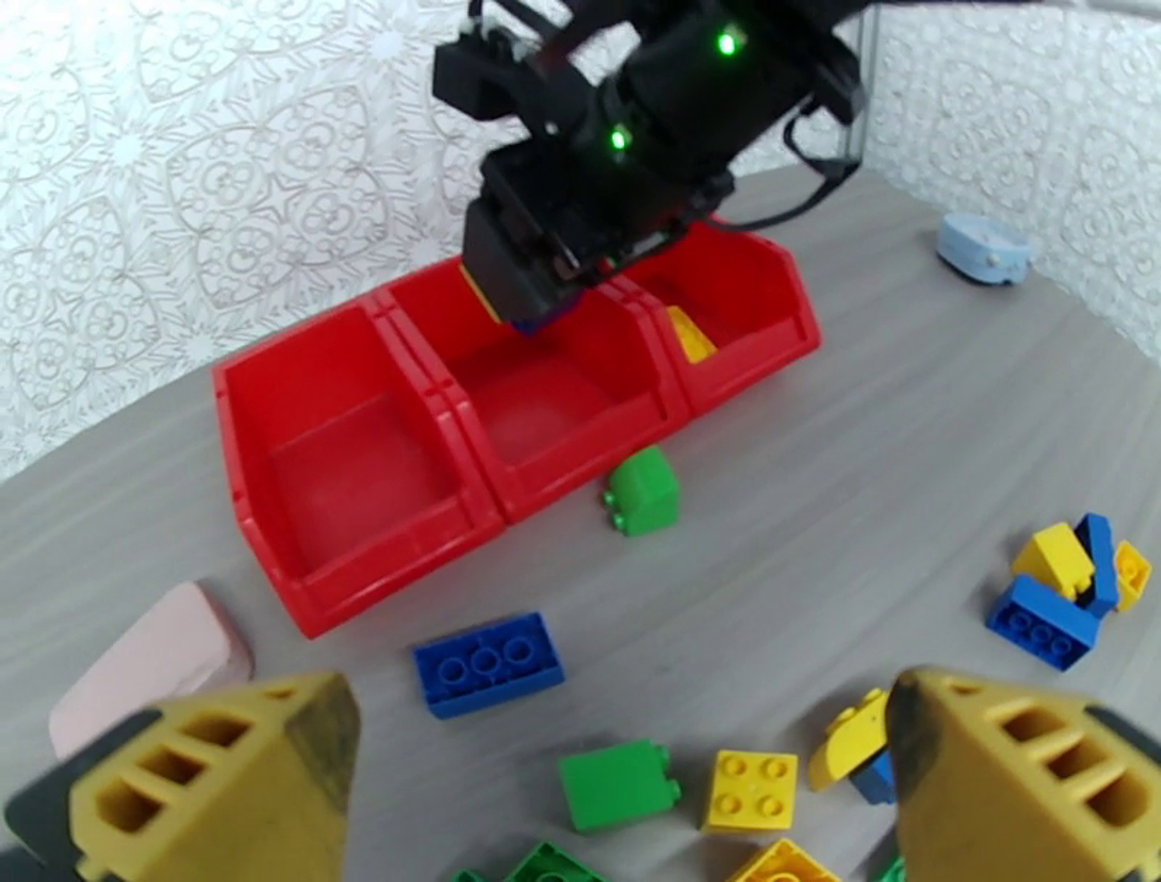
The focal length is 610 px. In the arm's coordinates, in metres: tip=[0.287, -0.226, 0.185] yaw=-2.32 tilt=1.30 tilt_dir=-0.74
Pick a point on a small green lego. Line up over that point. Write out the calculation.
Small green lego: at (643, 498)
Where the gripper would land: (621, 841)
Error right in the picture ≈ 0.014 m
Error up in the picture ≈ 0.169 m
Picture right, in the arm's axes = (cos(yaw), sin(yaw)) = (cos(-2.32), sin(-2.32)) = (-0.681, -0.732)
Picture up, in the arm's axes = (-sin(yaw), cos(yaw)) = (0.732, -0.681)
Move = error right × picture right + error up × picture up = 0.014 × (-0.681, -0.732) + 0.169 × (0.732, -0.681) = (0.114, -0.125) m
New position = tip + move = (0.287, -0.226) + (0.114, -0.125) = (0.401, -0.351) m
Length of the move = √(0.114² + (-0.125)²) = 0.169 m
Lined up to begin with (within 0.02 m)? 0.169 ≥ 0.02, so no
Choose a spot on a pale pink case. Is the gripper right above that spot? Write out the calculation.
Pale pink case: at (183, 647)
Where the gripper would land: (621, 841)
Error right in the picture ≈ -0.228 m
Error up in the picture ≈ 0.062 m
Picture right, in the arm's axes = (cos(yaw), sin(yaw)) = (cos(-2.32), sin(-2.32)) = (-0.681, -0.732)
Picture up, in the arm's axes = (-sin(yaw), cos(yaw)) = (0.732, -0.681)
Move = error right × picture right + error up × picture up = -0.228 × (-0.681, -0.732) + 0.062 × (0.732, -0.681) = (0.201, 0.125) m
New position = tip + move = (0.287, -0.226) + (0.201, 0.125) = (0.488, -0.101) m
Length of the move = √(0.201² + 0.125²) = 0.237 m
Lined up (within 0.02 m)? 0.237 ≥ 0.02, so no
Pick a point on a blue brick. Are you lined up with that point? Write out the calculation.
Blue brick: at (498, 663)
Where the gripper would land: (621, 841)
Error right in the picture ≈ -0.054 m
Error up in the picture ≈ 0.080 m
Picture right, in the arm's axes = (cos(yaw), sin(yaw)) = (cos(-2.32), sin(-2.32)) = (-0.681, -0.732)
Picture up, in the arm's axes = (-sin(yaw), cos(yaw)) = (0.732, -0.681)
Move = error right × picture right + error up × picture up = -0.054 × (-0.681, -0.732) + 0.080 × (0.732, -0.681) = (0.095, -0.015) m
New position = tip + move = (0.287, -0.226) + (0.095, -0.015) = (0.382, -0.241) m
Length of the move = √(0.095² + (-0.015)²) = 0.096 m
Lined up (within 0.02 m)? 0.096 ≥ 0.02, so no
